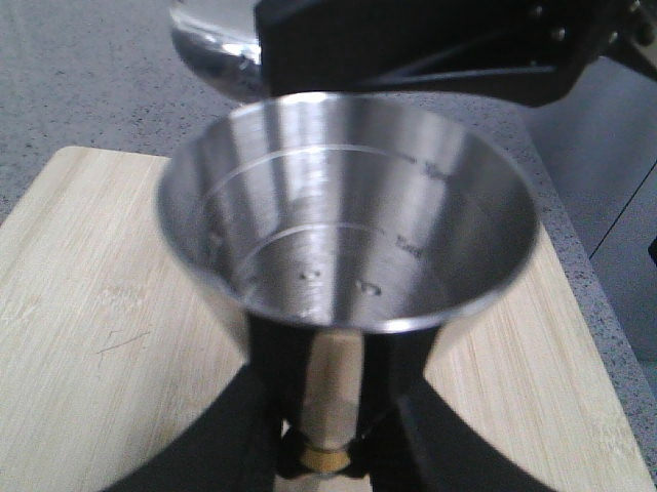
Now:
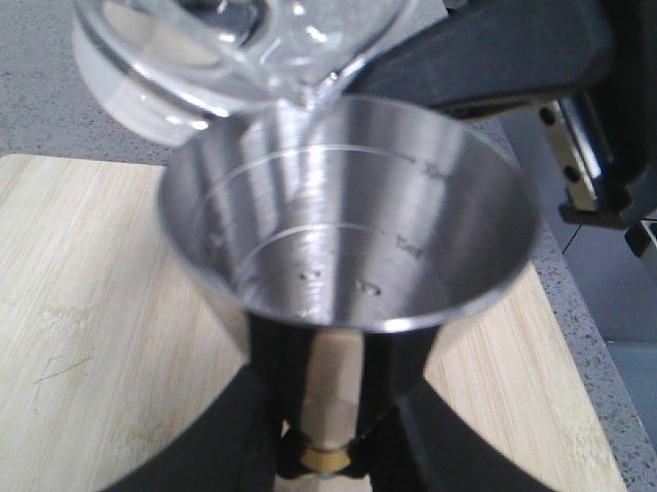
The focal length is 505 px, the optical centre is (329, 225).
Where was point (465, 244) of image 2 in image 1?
moved
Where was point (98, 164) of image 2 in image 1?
[149, 158]
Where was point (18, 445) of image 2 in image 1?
[84, 407]
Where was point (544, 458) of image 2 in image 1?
[572, 445]
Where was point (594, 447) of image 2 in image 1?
[620, 438]
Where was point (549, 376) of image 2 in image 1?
[577, 371]
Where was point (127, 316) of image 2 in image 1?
[180, 297]
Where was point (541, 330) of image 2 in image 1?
[569, 328]
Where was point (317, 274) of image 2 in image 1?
moved
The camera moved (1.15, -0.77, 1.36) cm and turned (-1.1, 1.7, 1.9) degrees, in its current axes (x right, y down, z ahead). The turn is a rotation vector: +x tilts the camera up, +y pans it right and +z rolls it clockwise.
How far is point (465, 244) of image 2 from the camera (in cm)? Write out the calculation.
In image 1: it moved, so can't triangulate
Depth ≈ 9.0 cm
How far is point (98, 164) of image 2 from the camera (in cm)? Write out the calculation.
In image 1: (149, 158)
Lens distortion: small
With the camera's turn undone = (149, 158) rotated by (1.1, -1.7, -1.9) degrees = (129, 154)
Shift in x = 129 - 98 = 31 px
Pixels from centre = 129 - 329 = -200 px
Depth = (focal length × move right - pixels from centre × move ahead) / shift = (505 × 1.15 - (-200) × 1.36) / 31 = (580.75 - (-272)) / 31 = 852.75 / 31 = 27.5 cm
